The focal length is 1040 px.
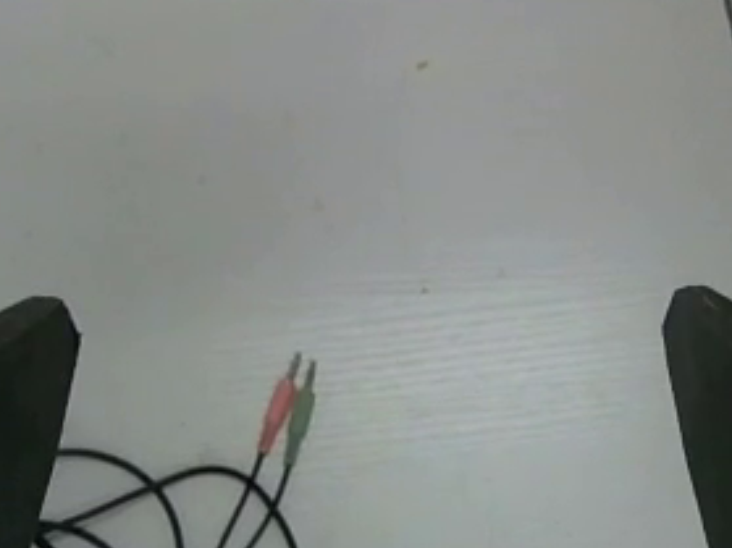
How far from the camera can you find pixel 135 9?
21.53 inches

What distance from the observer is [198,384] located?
1.614 feet

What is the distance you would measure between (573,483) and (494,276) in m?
0.103

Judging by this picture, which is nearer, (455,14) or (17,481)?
(17,481)

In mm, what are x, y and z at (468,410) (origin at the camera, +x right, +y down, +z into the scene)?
(48, 63, 489)

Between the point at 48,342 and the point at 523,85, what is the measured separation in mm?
428

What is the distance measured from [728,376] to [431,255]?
0.389m

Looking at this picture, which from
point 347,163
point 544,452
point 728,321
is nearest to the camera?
point 728,321

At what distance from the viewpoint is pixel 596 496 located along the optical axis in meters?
0.479

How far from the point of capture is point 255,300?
1.652ft

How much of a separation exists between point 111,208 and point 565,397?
0.238m

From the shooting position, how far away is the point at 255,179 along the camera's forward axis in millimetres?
520

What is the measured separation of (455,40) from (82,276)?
8.85 inches

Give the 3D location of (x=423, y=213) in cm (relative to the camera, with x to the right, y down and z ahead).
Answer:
(2.9, -3.1, 51.6)

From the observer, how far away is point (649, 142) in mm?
527

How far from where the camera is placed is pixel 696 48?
0.543m

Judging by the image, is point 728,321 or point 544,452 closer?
point 728,321

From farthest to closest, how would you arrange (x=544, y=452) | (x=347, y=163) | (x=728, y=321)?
(x=347, y=163)
(x=544, y=452)
(x=728, y=321)

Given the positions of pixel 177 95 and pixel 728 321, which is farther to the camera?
pixel 177 95

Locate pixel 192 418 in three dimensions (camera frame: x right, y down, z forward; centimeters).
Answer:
(-7.9, 6.5, 48.8)

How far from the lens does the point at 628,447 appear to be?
1.591ft

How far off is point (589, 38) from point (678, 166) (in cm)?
8.4

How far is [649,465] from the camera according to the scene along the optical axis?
1.583ft
